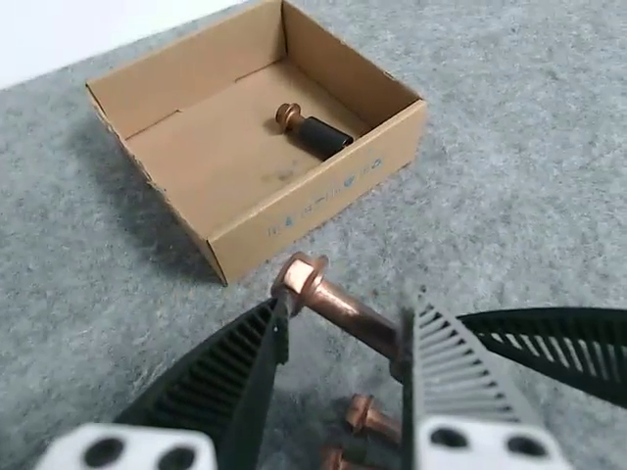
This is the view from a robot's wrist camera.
Which one's nearer, the surface at <209, 332> or the surface at <430, 190>? Format: JSON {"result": "surface at <209, 332>"}
Can you see whether the surface at <497, 164> or the surface at <240, 246> is farther from the camera? Format: JSON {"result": "surface at <497, 164>"}
Which object has the greater depth, the surface at <465, 17> or the carpet located at <509, 147>? Format: JSON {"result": "surface at <465, 17>"}
What is the distance between the camera and the surface at <566, 217> in m? Format: JSON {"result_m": 0.264}
Give me the depth of the surface at <127, 173>. Answer in m. Format: JSON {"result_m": 0.299}
